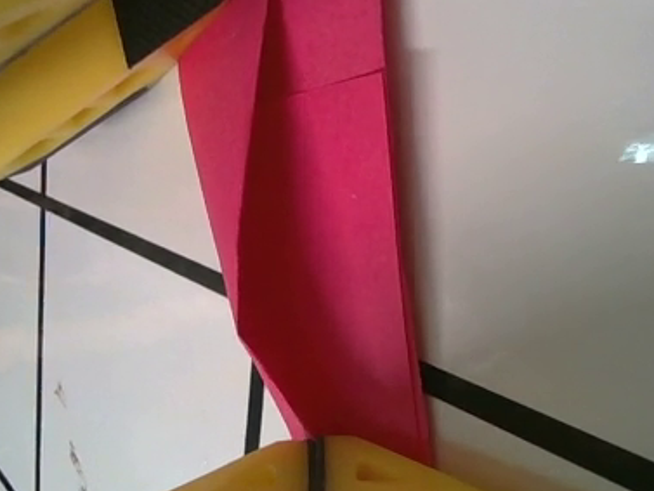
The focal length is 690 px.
how far away is the surface at (120, 488) from the camera in this shot
Answer:
0.161m
How far back from the lens is the surface at (80, 453)?
Answer:
0.177m
How far back from the lens is the surface at (120, 61)?
Answer:
0.111m
How far off is the surface at (488, 273) from whoever took this picture?
Answer:
0.082m
Depth estimate for the surface at (297, 49), please.
Answer:
0.099m
Can you tell how far the surface at (274, 445) is from the camera?
Answer:
0.087m
Tell me if the surface at (66, 219) is beyond 0.09m from the camera.
Answer:
yes
